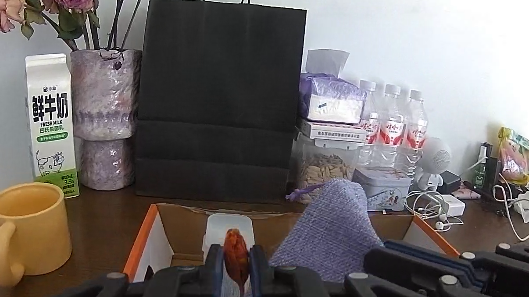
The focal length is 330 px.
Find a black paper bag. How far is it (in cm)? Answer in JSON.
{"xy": [221, 66], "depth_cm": 49.6}
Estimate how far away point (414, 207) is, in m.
0.574
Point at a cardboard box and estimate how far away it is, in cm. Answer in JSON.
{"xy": [169, 236], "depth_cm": 36.9}
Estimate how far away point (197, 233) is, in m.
0.369
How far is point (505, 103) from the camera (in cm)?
65.9
